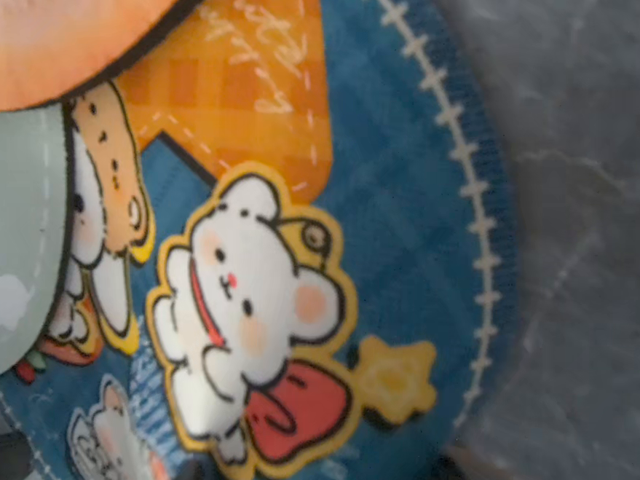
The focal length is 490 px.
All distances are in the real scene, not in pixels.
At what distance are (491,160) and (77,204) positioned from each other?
0.088 m

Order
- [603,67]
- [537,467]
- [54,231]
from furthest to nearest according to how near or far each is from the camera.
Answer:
[54,231]
[537,467]
[603,67]

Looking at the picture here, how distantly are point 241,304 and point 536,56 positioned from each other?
0.198 ft

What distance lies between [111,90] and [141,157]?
1.3 centimetres

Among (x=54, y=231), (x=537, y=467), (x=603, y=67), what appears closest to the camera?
(x=603, y=67)

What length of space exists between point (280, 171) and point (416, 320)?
1.23 inches

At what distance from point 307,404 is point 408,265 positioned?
30 mm

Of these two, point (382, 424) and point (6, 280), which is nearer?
point (382, 424)

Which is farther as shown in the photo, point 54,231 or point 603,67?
point 54,231

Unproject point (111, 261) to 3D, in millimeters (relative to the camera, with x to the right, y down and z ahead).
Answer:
(-46, 4, 106)

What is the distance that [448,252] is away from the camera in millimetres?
76

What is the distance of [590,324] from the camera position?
7.8cm

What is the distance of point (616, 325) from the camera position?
0.076 m

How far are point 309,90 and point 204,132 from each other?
2.1 centimetres

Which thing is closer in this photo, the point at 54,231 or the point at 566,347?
the point at 566,347

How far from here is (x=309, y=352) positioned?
0.280 ft

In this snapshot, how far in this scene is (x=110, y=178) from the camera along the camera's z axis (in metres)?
0.099

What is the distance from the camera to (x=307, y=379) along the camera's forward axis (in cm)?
8.6

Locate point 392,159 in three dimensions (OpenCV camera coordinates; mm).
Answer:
(11, -11, 73)

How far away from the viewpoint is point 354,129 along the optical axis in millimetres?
74

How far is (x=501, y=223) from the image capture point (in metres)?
0.075

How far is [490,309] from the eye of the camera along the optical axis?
0.079 m

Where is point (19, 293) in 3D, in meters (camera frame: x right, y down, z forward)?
(-0.082, 0.013, 0.132)
